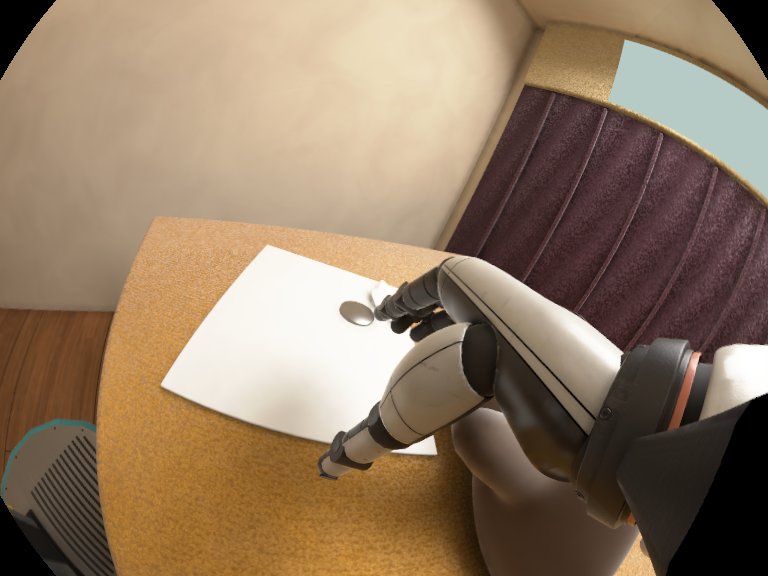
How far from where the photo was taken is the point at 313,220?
1.302 m

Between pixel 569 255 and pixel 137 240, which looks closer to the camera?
pixel 137 240

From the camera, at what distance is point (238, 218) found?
42.06 inches

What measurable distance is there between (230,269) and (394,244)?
2.147 feet

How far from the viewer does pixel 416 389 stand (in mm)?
105

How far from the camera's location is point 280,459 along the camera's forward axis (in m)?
0.224

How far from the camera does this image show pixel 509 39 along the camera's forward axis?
1064 millimetres

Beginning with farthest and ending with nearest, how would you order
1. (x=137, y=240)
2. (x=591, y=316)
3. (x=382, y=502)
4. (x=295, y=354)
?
(x=591, y=316) → (x=137, y=240) → (x=295, y=354) → (x=382, y=502)

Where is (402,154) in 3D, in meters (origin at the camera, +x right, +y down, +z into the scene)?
(0.102, -0.739, 1.327)

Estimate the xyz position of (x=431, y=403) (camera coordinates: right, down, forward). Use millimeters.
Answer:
(20, 48, 101)

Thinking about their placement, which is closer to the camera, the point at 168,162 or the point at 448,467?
the point at 448,467

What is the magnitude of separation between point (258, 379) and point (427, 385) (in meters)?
0.270

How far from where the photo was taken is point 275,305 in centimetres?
42.5

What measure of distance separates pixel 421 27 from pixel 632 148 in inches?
49.05

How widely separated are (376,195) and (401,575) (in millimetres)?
1500

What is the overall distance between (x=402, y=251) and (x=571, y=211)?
0.973 meters

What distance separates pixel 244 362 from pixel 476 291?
30.8cm

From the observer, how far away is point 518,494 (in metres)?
0.163

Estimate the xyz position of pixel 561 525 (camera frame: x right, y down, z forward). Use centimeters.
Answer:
(16.5, 22.1, 13.1)

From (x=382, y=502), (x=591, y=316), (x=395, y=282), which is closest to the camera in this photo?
(x=382, y=502)

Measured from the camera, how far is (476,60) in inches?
43.57

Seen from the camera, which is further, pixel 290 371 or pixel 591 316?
pixel 591 316

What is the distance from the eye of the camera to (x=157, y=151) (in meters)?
0.672
